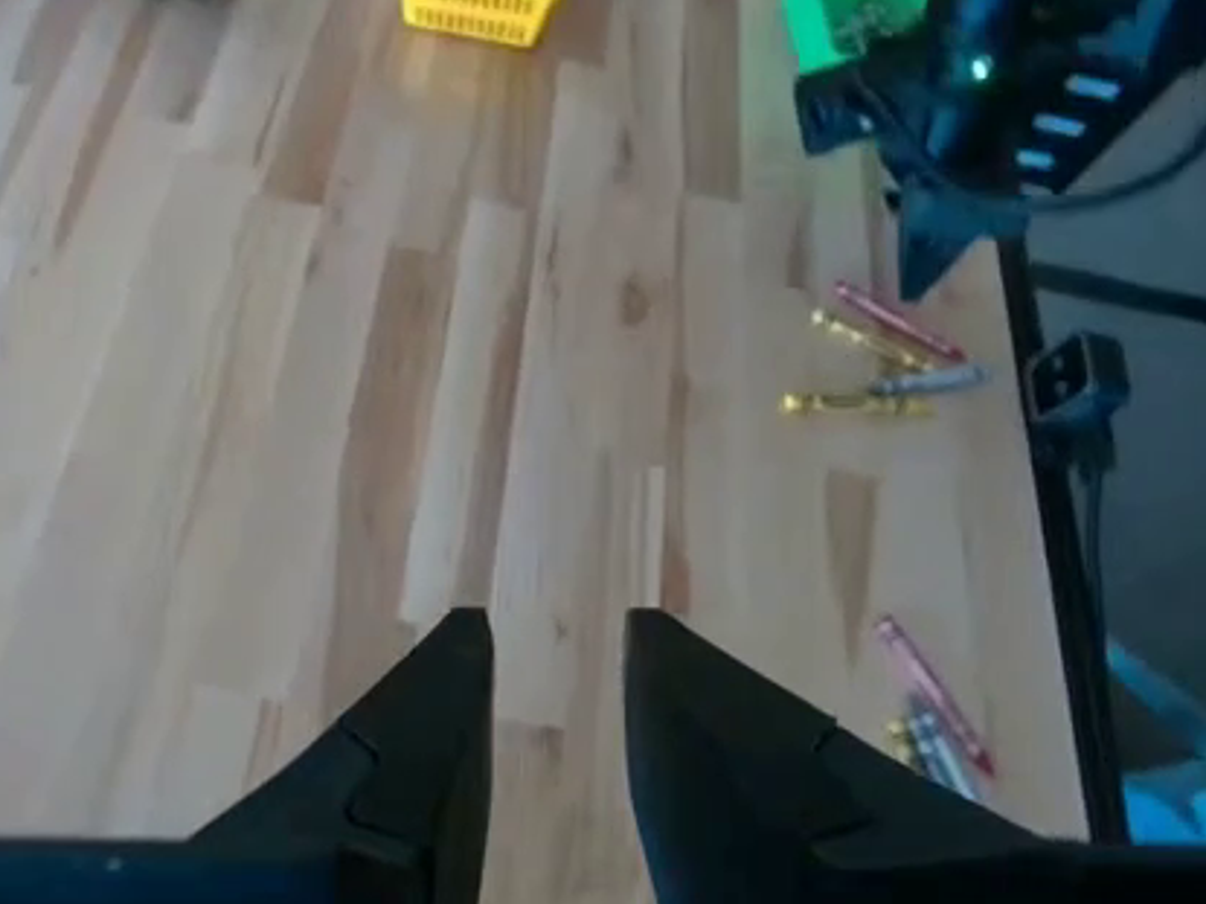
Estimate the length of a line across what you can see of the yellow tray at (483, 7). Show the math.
Real span: about 9.9 cm
Edges: (405, 4), (553, 4)
Span in the image = 553 - 405 = 148 px
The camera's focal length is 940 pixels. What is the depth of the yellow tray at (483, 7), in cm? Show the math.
Depth = focal length * real span / span in the image = 940 * 9.9 / 148 = 62.9 cm
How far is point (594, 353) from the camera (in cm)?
55.0
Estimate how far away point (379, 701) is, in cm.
7.9
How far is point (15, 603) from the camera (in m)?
0.44
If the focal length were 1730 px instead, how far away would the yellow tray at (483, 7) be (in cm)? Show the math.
Depth = focal length * real span / span in the image = 1730 * 9.9 / 148 = 115.7 cm
